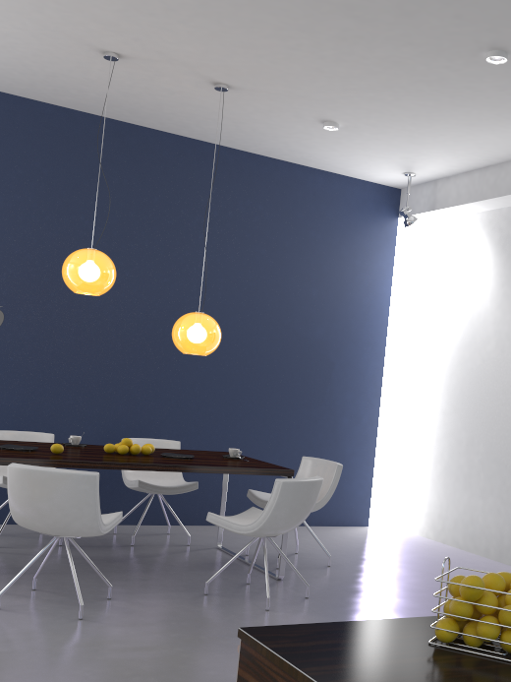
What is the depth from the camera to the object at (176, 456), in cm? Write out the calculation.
Edge pixels: (162, 454), (194, 457)
True span across the line of sight ≈ 22.9 cm
Span in the image = √((194 − 162)² + (457 − 454)²) = 32 px
Focal length ≈ 870 px
Distance = focal length × true span / span in the image = 870 × 22.9 / 32 = 622.6 cm
